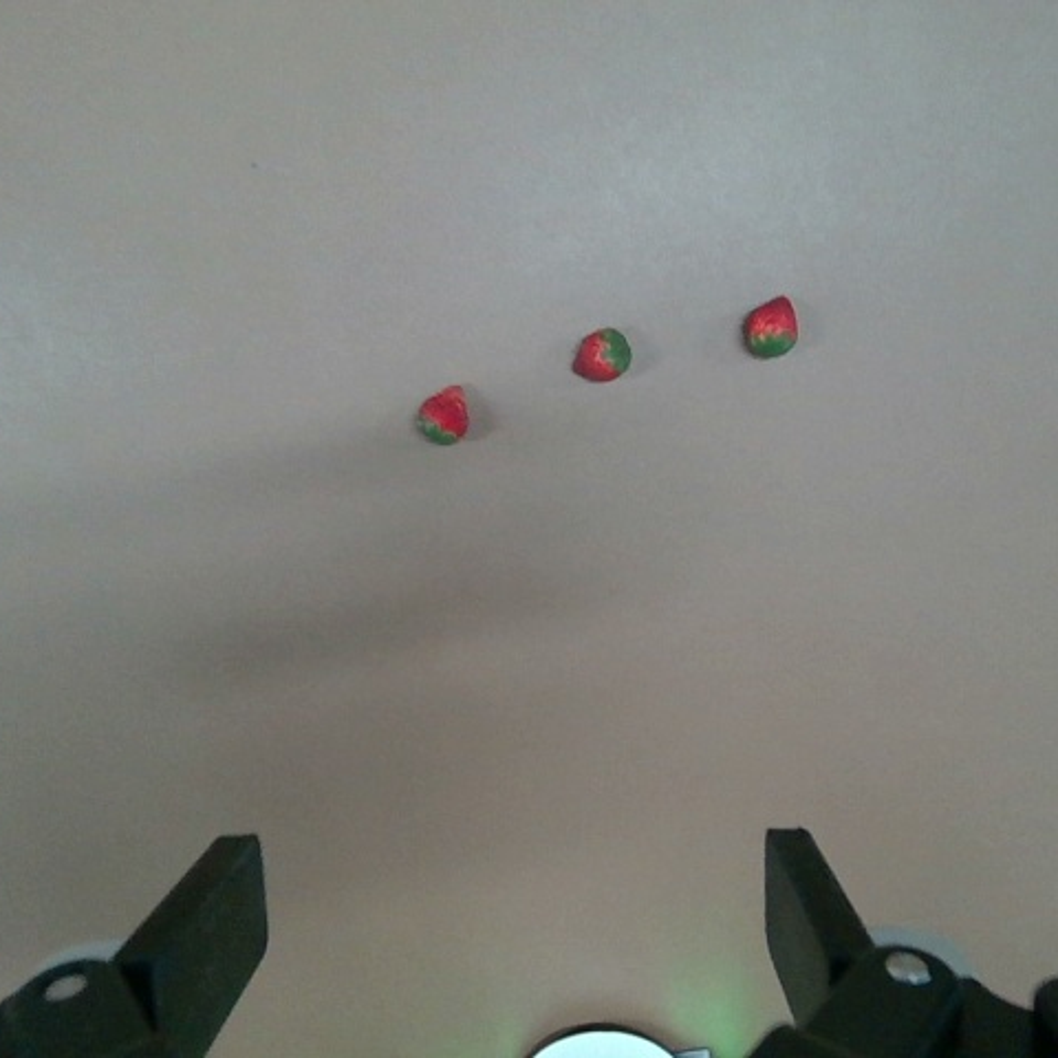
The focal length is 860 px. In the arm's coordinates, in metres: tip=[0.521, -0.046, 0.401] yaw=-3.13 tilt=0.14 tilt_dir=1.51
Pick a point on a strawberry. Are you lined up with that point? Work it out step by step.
Strawberry: pixel (770, 329)
Where the gripper would land: (555, 463)
Offset right in the picture ~ 0.131 m
Offset up in the picture ~ 0.084 m
Picture right, in the arm's axes = (cos(yaw), sin(yaw)) = (cos(-3.13), sin(-3.13)) = (-1.000, -0.012)
Picture up, in the arm's axes = (-sin(yaw), cos(yaw)) = (0.012, -1.000)
Move = offset right * picture right + offset up * picture up = 0.131 * (-1.000, -0.012) + 0.084 * (0.012, -1.000) = (-0.130, -0.086) m
Target = tip + move = (0.521, -0.046) + (-0.130, -0.086) = (0.391, -0.132) m
Length of the move = sqrt((-0.130)**2 + (-0.086)**2) = 0.156 m
Lined up (within 0.02 m)? 0.156 >= 0.02, so no
